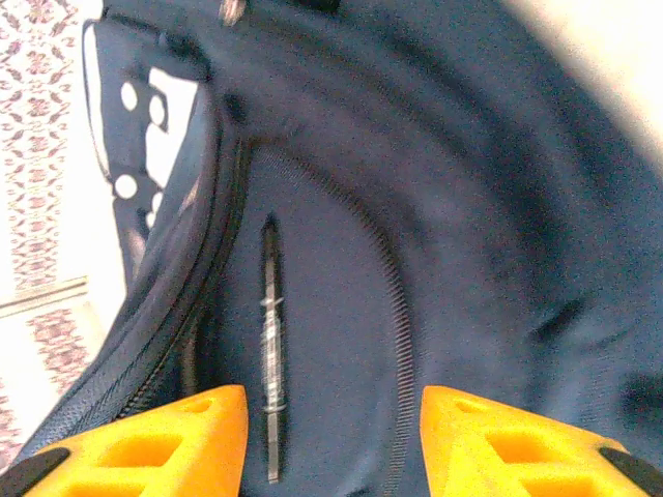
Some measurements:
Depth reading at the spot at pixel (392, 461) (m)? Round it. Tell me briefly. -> 0.20 meters from the camera.
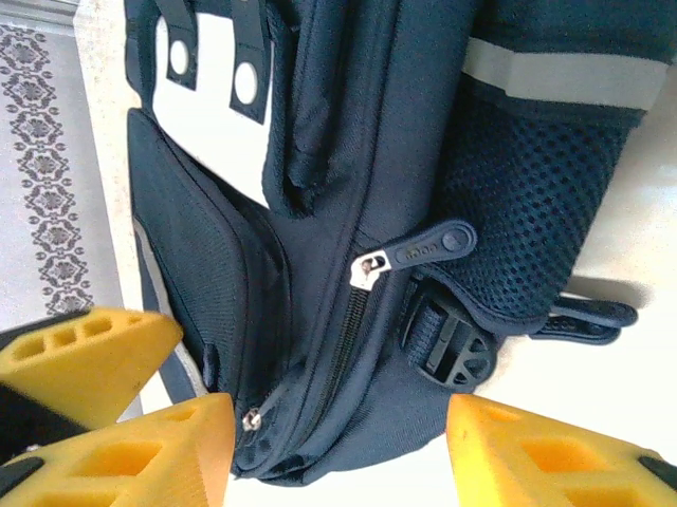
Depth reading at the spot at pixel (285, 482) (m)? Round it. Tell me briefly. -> 0.23 meters from the camera.
